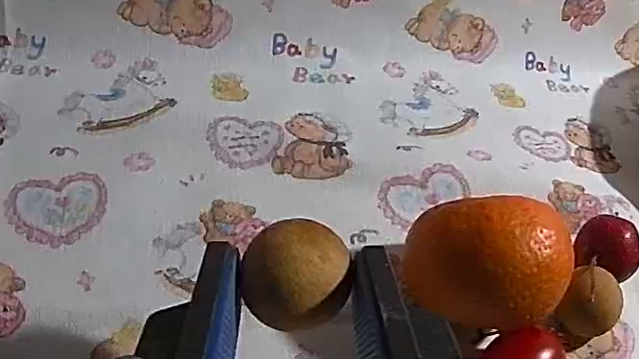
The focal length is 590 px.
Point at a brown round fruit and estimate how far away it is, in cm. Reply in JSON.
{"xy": [298, 273], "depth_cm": 11.1}
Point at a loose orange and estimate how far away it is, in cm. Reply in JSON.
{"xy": [487, 261], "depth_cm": 14.5}
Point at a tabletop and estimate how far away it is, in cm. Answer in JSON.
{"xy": [101, 64], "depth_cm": 25.1}
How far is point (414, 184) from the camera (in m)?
0.219
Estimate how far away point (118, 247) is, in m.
0.181
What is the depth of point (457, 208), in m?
0.156
